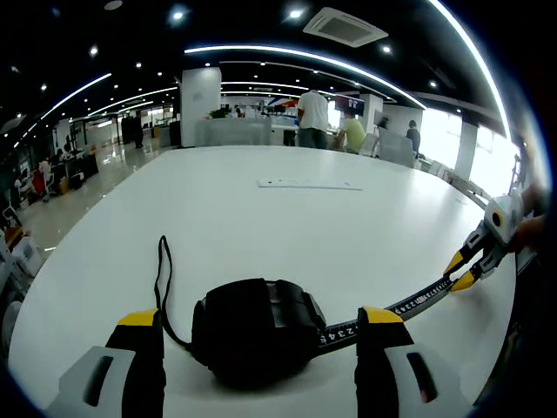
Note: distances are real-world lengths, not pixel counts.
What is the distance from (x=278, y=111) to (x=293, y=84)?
1499mm

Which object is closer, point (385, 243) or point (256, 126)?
point (385, 243)

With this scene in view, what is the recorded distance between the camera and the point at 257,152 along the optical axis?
790mm

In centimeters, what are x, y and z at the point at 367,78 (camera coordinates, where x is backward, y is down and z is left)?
(-358.7, -415.3, -291.1)

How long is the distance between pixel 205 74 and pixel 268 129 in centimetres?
481.4

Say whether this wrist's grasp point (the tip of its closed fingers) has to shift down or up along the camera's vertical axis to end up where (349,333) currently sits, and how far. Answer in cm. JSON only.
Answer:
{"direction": "down", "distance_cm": 5.5}

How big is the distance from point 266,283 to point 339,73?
6027mm

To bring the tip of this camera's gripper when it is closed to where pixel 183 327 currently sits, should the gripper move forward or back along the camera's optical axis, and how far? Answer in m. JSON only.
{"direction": "forward", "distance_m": 0.029}

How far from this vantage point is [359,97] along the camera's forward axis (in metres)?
4.937

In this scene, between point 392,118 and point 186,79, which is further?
point 392,118

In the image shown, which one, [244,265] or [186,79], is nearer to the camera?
[244,265]

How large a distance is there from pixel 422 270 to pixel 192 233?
0.381 meters

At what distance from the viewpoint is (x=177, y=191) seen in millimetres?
403

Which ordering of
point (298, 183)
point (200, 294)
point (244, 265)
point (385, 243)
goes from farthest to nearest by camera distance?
point (298, 183) > point (385, 243) > point (244, 265) > point (200, 294)

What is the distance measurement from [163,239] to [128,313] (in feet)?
0.438

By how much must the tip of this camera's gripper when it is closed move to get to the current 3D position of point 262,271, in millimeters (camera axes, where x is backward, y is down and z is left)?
(-104, 3, 10)

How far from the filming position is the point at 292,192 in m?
0.430

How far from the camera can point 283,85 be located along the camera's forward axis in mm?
5091

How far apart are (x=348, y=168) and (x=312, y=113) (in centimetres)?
179.7

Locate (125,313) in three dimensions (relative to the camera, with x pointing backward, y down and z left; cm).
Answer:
(-13.9, 10.3, 15.7)

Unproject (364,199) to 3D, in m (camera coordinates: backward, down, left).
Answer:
(-0.427, -0.054, -0.247)

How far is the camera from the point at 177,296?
175mm

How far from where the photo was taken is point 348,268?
22.8 cm

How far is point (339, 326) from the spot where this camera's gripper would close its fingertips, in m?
0.093

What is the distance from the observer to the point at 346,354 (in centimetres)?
12.8

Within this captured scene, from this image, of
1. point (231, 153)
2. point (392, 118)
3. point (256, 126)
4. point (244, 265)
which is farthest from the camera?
point (392, 118)

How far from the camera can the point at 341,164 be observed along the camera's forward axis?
2.443ft
